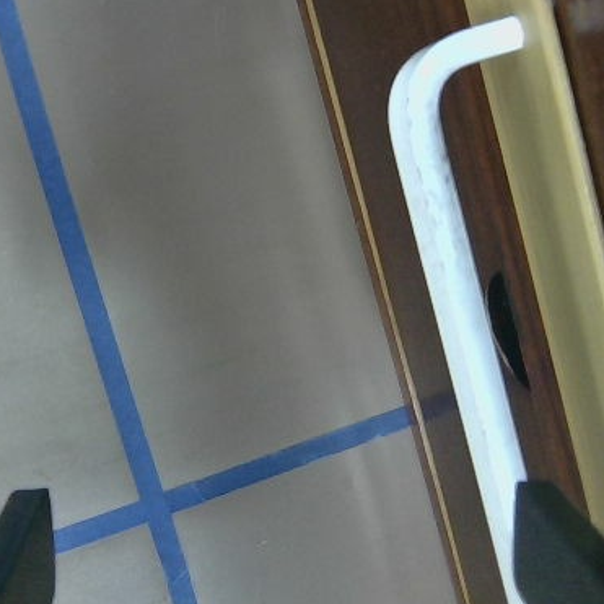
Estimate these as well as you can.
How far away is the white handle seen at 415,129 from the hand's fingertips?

~0.087 metres

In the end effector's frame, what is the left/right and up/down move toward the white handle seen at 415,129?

right by 0.032 metres and up by 0.079 metres

